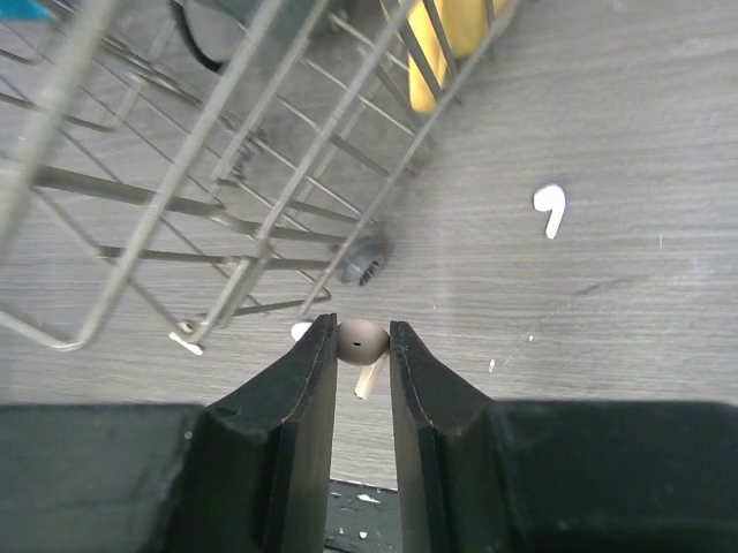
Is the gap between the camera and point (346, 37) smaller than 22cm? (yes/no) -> No.
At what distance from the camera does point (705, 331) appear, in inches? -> 10.1
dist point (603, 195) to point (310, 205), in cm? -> 19.3
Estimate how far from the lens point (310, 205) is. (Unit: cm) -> 32.8
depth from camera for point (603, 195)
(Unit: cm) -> 27.1
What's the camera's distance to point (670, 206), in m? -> 0.260
